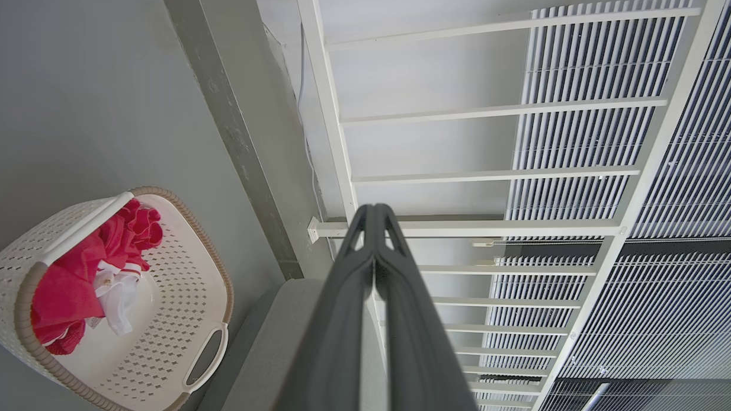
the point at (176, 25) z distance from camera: 545 millimeters
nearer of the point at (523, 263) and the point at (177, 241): the point at (177, 241)
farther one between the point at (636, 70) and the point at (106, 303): the point at (636, 70)
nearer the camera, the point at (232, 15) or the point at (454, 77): the point at (232, 15)
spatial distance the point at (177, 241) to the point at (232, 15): 508 millimeters
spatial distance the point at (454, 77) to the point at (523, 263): 712 millimeters
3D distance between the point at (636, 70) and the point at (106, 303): 1054 millimeters
